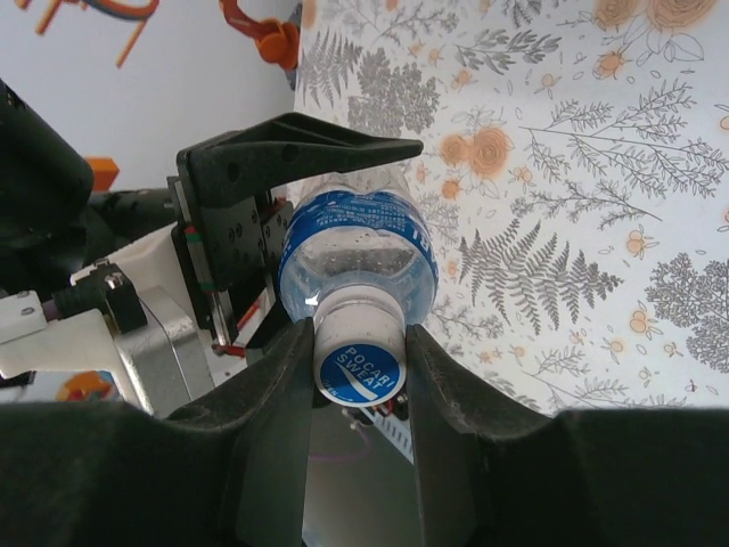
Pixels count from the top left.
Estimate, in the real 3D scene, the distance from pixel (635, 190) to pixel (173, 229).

31.0 cm.

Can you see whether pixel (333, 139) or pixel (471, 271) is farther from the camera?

Pixel (471, 271).

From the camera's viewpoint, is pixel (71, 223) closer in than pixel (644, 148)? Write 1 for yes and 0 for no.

1

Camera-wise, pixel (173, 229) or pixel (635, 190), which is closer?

Pixel (173, 229).

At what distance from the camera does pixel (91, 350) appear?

13.7 cm.

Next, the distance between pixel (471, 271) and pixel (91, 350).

36.8 cm.

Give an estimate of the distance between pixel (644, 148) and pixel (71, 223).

36.0 cm.

